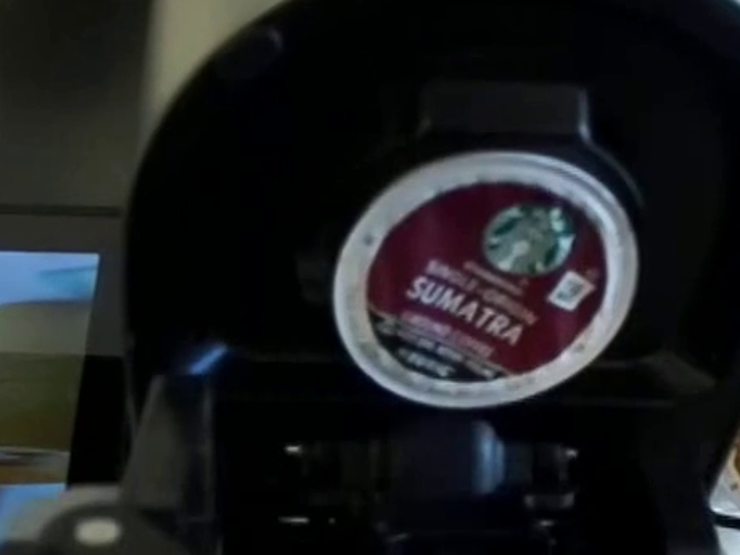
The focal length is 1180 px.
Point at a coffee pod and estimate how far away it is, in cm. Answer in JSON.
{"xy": [485, 280], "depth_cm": 19.7}
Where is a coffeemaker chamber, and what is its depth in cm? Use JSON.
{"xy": [275, 187], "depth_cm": 19.5}
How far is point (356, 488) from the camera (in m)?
0.230
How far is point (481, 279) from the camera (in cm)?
19.7
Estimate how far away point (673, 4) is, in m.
0.172
